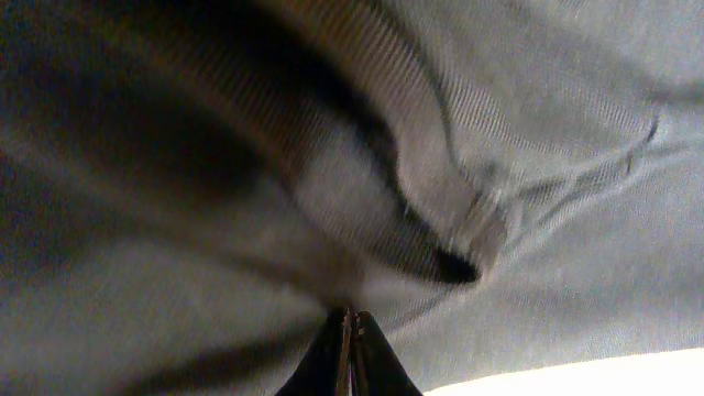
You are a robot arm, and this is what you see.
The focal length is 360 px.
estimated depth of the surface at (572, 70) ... 9.7 cm
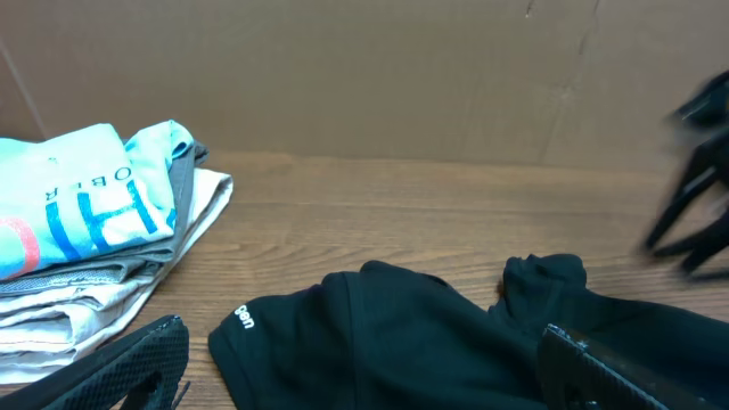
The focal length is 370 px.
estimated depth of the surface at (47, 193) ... 28.7 cm
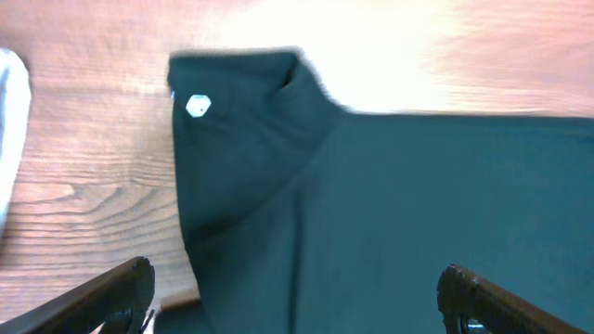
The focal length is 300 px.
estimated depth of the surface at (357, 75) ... 32.2 cm
